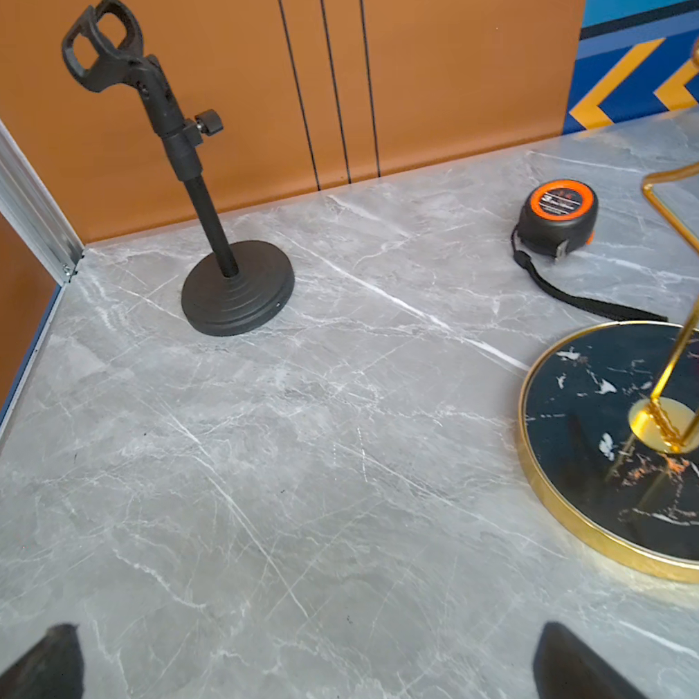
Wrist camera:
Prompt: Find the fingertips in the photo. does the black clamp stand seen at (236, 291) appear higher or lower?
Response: Higher.

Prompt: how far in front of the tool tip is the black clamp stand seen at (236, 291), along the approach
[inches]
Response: About 13.8 in.

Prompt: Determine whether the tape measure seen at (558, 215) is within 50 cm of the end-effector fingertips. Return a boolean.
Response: True

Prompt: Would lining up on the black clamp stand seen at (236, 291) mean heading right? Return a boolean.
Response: False

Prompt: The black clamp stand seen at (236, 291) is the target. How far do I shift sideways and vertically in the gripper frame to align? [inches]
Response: Left by 2.7 in, then down by 1.2 in.

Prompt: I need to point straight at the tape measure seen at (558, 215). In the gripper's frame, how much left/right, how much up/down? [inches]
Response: Right by 7.6 in, then up by 1.4 in.

